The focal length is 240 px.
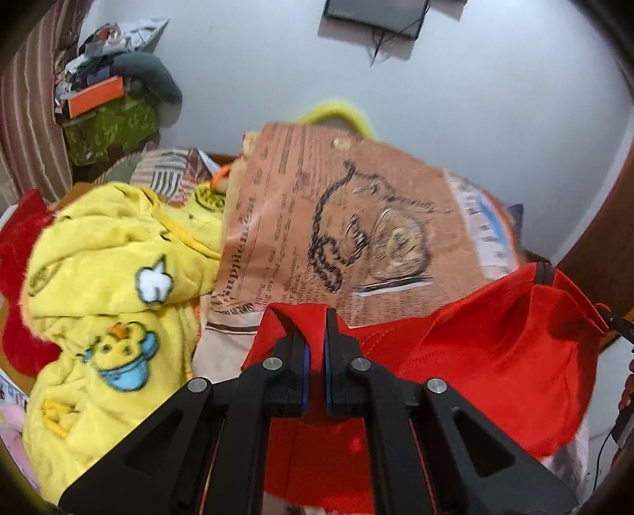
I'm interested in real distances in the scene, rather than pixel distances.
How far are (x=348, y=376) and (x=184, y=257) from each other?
0.235 m

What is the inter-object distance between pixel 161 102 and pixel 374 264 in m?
1.366

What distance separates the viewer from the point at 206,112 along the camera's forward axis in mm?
987

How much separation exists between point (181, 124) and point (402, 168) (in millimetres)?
1208

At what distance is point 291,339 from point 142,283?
18.4 centimetres

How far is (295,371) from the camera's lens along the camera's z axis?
0.243 ft

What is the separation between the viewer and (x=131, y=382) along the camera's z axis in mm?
136

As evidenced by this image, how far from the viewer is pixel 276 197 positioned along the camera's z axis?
285 mm

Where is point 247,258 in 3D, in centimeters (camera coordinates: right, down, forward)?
(-8.3, 0.3, 28.0)

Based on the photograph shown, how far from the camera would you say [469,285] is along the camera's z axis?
0.321m

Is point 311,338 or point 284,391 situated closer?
point 284,391

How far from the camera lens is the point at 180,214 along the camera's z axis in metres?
0.279

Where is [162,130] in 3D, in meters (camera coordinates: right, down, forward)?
(-0.883, -0.714, 1.040)

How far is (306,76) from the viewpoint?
33.72 inches

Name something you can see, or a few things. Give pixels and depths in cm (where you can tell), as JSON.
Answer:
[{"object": "printed bedspread", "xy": [357, 222], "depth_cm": 33.2}, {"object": "yellow fleece blanket", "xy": [103, 317]}, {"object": "red garment", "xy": [495, 357]}]

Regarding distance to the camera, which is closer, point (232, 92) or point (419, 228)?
point (419, 228)

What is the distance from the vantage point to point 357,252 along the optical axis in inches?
13.11

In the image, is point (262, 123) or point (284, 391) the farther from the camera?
point (262, 123)
